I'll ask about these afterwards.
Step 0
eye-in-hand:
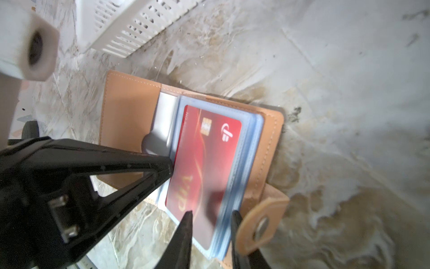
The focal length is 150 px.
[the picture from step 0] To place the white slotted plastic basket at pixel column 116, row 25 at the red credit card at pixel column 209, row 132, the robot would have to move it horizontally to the right in the image.
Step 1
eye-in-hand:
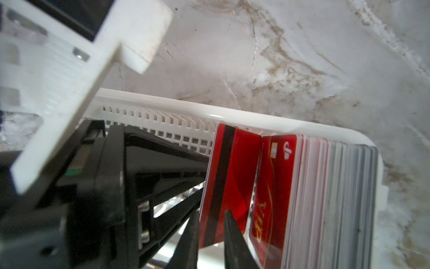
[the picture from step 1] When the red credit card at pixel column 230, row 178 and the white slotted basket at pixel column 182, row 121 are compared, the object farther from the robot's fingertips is the white slotted basket.
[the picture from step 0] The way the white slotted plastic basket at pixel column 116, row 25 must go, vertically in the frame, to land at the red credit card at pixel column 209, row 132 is down.
